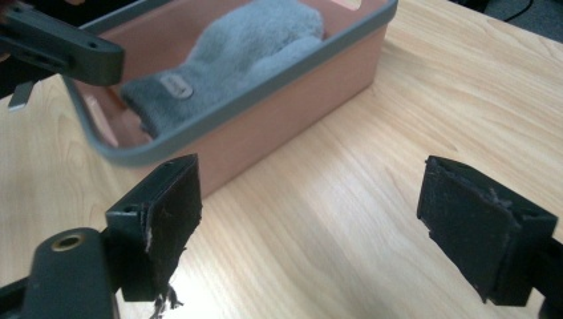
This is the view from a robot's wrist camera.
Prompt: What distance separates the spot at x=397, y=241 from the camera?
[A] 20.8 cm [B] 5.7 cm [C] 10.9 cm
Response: A

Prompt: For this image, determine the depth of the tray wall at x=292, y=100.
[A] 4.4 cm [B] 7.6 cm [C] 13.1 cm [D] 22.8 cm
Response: D

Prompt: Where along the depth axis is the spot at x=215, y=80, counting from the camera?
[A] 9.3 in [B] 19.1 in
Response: A

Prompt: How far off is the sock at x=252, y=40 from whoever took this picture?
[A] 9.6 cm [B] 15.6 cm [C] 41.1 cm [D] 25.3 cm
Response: D

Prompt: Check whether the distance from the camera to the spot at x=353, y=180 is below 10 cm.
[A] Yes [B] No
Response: B

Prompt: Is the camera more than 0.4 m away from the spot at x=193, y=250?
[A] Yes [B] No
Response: B

